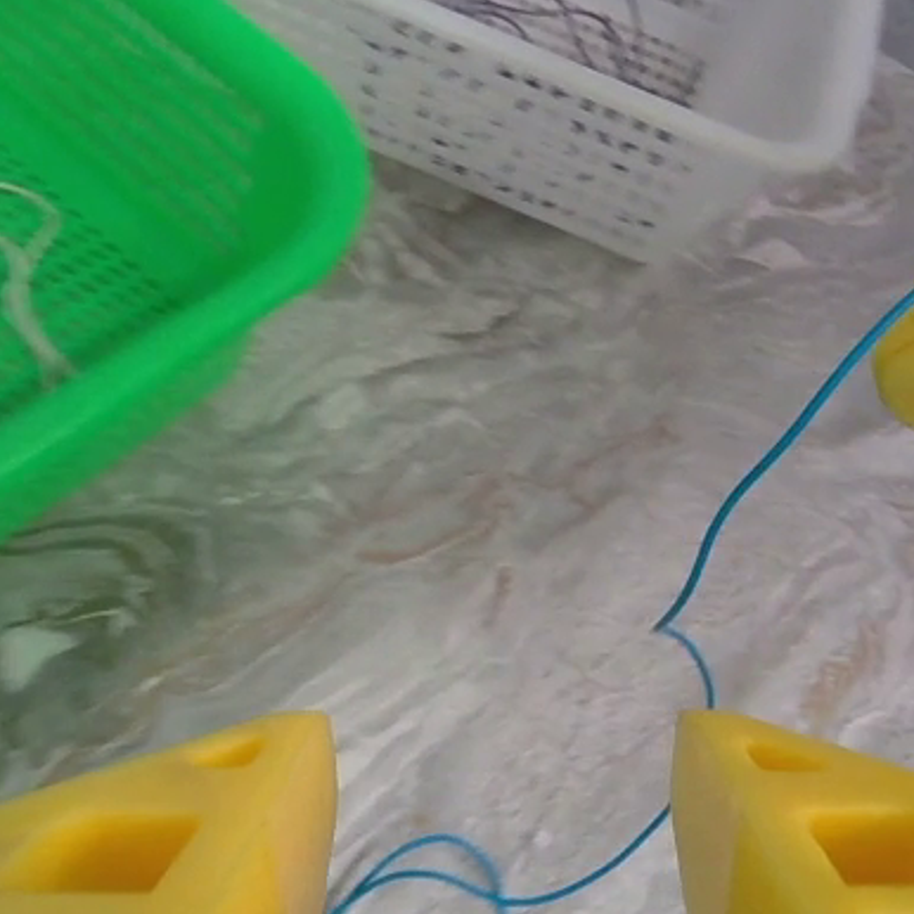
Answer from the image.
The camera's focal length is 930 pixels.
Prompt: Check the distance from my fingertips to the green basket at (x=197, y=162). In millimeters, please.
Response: 291 mm

